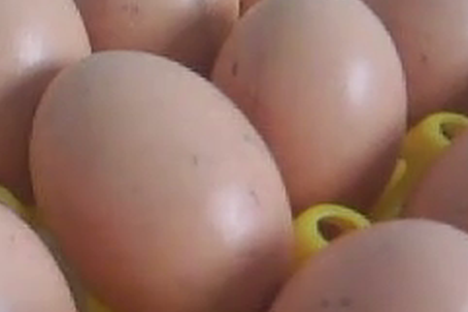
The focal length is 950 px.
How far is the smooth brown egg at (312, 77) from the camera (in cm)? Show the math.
True size ≈ 4.3 cm
Edges: (264, 0), (382, 188)
Size in the image = √((382 − 264)² + (188 − 0)²) = 222 px
Depth = focal length × true size ÷ size in the image = 950 × 4.3 ÷ 222 = 18.4 cm
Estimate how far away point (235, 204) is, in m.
0.15
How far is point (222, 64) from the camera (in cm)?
18.7
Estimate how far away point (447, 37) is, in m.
0.21
